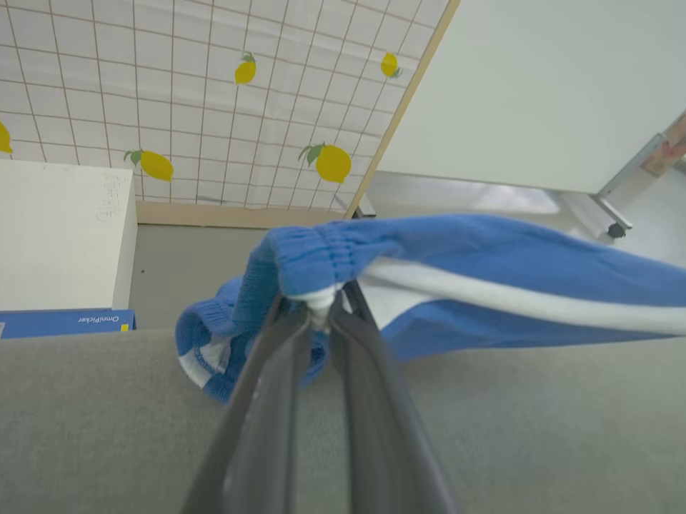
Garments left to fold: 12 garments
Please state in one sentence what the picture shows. The picture shows a gripper grasping a blue and white knitted-edged fabric item over a grey surface, with a lemon-patterned panel in the background.
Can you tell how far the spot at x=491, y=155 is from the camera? 1079 mm
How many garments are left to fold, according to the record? According to the record, 12 garments are left to fold.
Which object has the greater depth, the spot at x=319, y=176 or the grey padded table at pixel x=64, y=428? the spot at x=319, y=176
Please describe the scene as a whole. A gripper holds a piece of blue and white fabric above a grey surface. Behind it stand a panel covered with a grid and lemon pattern and a plain white panel. A white box and a blue item marked "OmniPicker" are at the left.
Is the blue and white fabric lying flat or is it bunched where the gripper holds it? The fabric is bunched where the gripper holds it.
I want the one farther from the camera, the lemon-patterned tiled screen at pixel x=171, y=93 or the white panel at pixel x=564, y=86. the white panel
